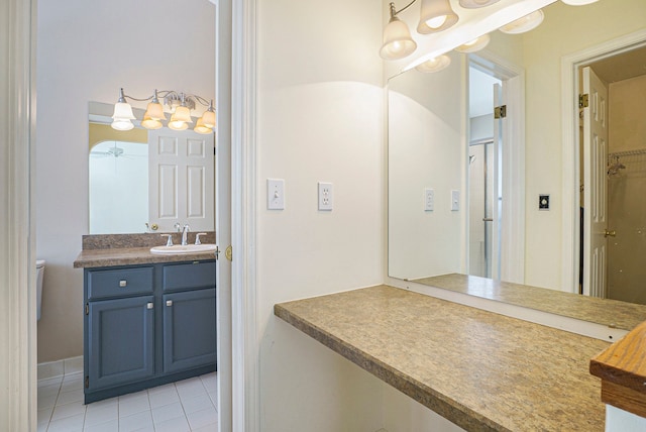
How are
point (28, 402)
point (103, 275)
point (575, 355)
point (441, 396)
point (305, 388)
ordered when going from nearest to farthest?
1. point (441, 396)
2. point (575, 355)
3. point (28, 402)
4. point (305, 388)
5. point (103, 275)

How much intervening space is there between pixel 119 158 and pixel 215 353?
5.42 ft

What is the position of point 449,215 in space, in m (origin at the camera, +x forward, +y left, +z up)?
(1.33, -0.53, 0.00)

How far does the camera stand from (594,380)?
61cm

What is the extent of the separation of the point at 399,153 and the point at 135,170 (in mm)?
2110

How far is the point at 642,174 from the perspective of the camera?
0.78 m

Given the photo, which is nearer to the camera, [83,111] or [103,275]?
[103,275]

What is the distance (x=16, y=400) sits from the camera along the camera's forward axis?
35.0 inches

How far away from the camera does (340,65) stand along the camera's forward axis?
134 centimetres

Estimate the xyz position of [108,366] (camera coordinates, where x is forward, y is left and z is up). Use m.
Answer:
(1.94, 1.32, -0.93)

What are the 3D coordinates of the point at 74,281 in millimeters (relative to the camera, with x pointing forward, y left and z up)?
(2256, 1785, -467)

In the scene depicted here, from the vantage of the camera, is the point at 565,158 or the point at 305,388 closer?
the point at 565,158

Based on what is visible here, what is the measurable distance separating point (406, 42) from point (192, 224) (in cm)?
220

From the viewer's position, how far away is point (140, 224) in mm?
2488

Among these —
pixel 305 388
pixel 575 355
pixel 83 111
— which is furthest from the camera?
pixel 83 111

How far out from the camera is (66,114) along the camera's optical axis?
2219 mm

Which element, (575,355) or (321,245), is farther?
(321,245)

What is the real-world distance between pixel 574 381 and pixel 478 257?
59cm

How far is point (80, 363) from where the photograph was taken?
226 centimetres

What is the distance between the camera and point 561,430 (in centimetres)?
48

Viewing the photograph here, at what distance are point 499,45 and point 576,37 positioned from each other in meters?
0.22

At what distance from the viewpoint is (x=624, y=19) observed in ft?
2.70

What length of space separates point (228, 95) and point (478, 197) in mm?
1042
